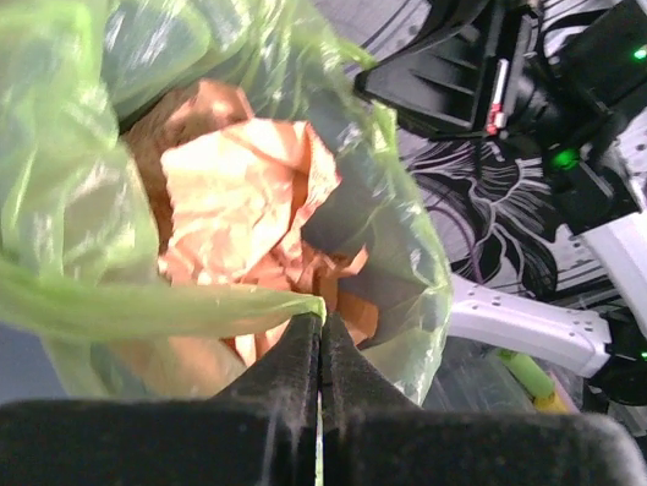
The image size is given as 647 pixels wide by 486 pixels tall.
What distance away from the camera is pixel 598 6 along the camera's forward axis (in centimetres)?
63.3

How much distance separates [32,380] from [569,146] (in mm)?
465

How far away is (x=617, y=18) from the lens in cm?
34.2

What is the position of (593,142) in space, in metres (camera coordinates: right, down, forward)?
(0.212, -0.079, 0.374)

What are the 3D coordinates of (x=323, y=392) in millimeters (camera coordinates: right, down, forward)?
(0, 28, 87)

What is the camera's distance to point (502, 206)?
2.711 feet

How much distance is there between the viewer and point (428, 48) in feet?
0.901

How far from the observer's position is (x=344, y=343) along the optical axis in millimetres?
109

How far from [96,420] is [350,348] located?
77 mm

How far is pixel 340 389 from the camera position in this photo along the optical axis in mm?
82

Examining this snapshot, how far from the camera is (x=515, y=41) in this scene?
29.2cm

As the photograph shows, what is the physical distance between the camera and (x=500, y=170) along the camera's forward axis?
0.800m

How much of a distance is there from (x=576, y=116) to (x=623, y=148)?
0.410 m

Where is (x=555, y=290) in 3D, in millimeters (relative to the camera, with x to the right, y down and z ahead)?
(421, 87, 852)

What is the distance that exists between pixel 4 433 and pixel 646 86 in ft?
1.386

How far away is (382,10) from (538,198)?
15.60 inches

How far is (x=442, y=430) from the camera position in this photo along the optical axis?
0.033 m
